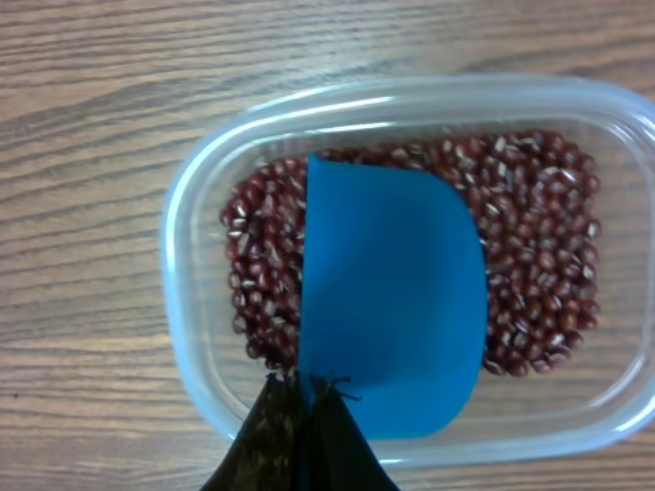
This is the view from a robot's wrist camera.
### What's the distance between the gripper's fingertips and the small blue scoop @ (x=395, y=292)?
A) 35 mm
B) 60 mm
A

